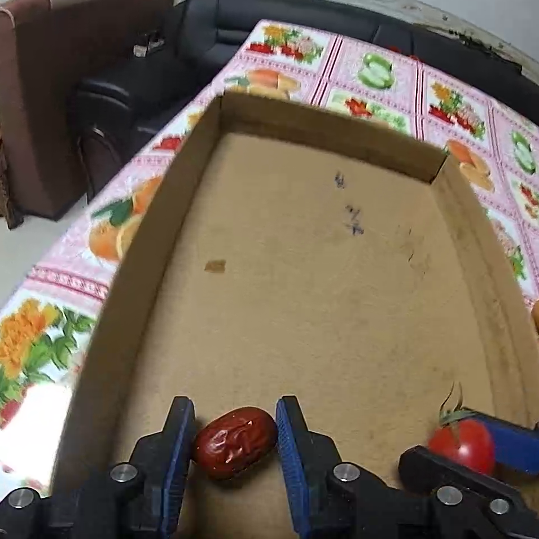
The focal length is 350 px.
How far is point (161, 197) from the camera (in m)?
0.164
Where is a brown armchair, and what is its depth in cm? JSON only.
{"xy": [70, 42], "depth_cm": 81.1}
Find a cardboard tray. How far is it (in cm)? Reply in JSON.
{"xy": [365, 286], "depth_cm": 18.4}
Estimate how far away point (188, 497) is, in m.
0.120
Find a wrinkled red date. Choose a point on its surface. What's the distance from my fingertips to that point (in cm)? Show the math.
Where the fingertips would meet: pixel (233, 408), depth ~ 13.1 cm
Wrinkled red date: pixel (240, 437), depth ~ 11.0 cm
Forward = object depth - fingertip depth = 11.0 - 13.1 = -2.1 cm
Right of the fingertips ~ 0.2 cm
Down from the fingertips ~ 0.4 cm
Distance = sqrt(forward**2 + right**2 + down**2) = sqrt((-2.1)**2 + 0.2**2 + 0.4**2) = 2.1 cm
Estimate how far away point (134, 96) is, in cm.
93.4
